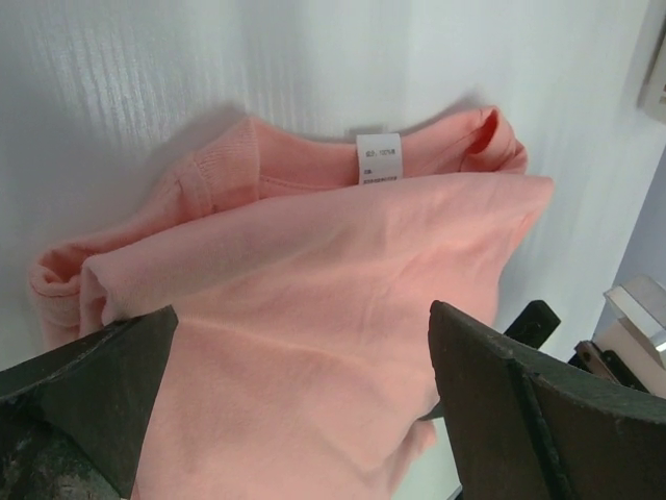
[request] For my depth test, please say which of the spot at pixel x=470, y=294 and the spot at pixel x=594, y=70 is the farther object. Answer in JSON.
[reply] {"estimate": "spot at pixel x=594, y=70"}
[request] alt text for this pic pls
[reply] A crumpled pink garment with a small white tag lies on a pale surface between two dark gripper fingers.
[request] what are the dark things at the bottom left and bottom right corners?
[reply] probably the gripper's fingers
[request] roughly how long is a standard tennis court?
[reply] About 23.8 m from baseline to baseline.
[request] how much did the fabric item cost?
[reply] can't tell from a photo
